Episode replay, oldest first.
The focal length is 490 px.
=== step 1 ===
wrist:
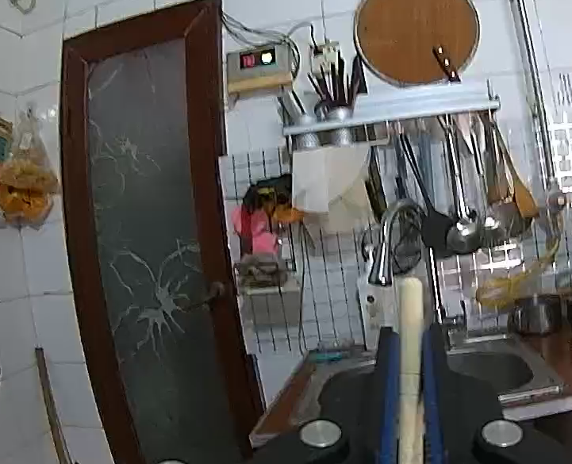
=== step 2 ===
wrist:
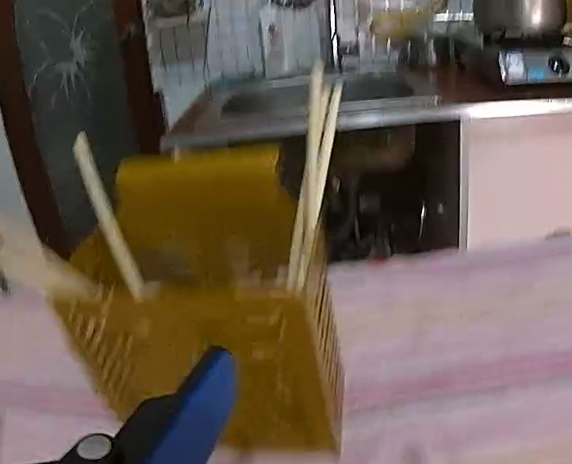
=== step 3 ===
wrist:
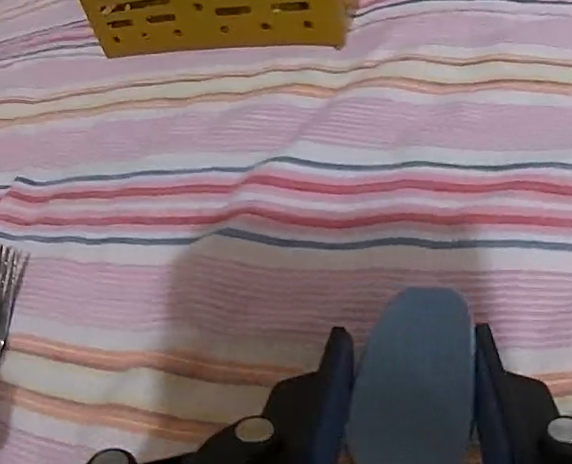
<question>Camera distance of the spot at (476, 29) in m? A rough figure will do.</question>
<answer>Depth: 0.2 m.</answer>
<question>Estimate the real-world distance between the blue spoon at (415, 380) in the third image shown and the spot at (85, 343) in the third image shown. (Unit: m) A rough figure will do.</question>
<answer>That's roughly 0.1 m.</answer>
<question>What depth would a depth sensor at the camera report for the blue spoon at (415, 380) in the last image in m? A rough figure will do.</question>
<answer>Roughly 0.1 m from the viewpoint.</answer>
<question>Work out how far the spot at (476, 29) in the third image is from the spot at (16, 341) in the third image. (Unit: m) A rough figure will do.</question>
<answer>That's roughly 0.2 m.</answer>
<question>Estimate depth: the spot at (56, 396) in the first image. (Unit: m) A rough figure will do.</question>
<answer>1.7 m, roughly.</answer>
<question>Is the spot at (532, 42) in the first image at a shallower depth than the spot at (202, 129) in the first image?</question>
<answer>yes</answer>
